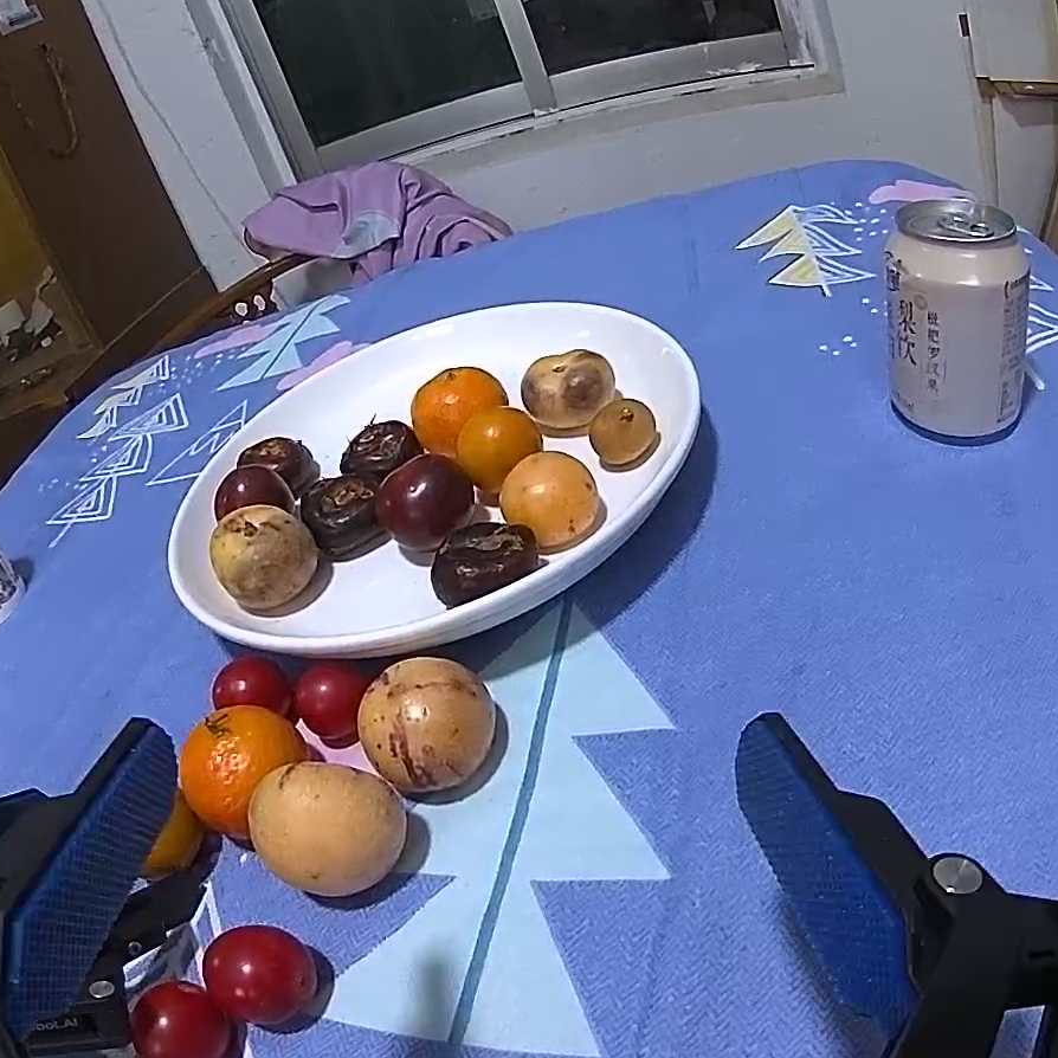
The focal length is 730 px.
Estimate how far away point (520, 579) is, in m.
0.249
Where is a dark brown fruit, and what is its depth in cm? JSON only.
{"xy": [484, 555], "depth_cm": 25.5}
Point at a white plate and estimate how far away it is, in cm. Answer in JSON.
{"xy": [379, 604], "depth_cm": 29.1}
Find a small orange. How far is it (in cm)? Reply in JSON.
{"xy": [240, 742], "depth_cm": 21.9}
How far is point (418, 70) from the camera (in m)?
1.310
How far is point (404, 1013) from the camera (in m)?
0.167
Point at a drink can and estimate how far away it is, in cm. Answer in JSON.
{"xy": [957, 262], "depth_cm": 21.2}
